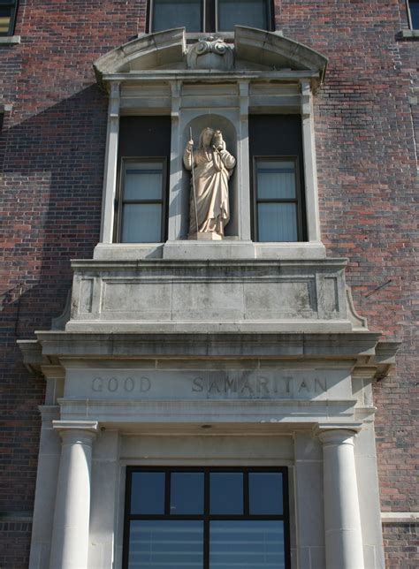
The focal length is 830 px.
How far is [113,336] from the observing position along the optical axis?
36.9 feet

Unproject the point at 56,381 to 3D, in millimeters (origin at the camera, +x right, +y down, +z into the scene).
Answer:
(-2191, 1383, 11797)

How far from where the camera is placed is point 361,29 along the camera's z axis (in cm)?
1448

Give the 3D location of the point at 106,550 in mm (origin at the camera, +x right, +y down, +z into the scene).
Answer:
(-1361, 3522, 10914)

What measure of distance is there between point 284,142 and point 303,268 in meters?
2.65

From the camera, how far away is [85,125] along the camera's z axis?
13859 millimetres

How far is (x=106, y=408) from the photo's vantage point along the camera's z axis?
1119 cm

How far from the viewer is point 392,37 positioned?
47.3 feet

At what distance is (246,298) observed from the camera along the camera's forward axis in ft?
38.7

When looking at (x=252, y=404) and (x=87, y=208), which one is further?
(x=87, y=208)

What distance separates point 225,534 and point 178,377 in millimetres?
2263

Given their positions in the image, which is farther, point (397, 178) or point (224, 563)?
point (397, 178)

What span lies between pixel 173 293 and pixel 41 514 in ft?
11.5

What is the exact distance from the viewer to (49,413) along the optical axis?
456 inches

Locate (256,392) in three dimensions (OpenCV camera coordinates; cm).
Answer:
(64, 148, 1126)

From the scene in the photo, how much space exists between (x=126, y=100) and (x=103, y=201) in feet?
6.09

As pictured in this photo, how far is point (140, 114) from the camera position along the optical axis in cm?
1376

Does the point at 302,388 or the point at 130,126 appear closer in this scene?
the point at 302,388

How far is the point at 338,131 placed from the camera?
1369 centimetres

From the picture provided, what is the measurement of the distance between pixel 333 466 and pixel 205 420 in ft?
5.91

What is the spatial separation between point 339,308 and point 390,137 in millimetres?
3562
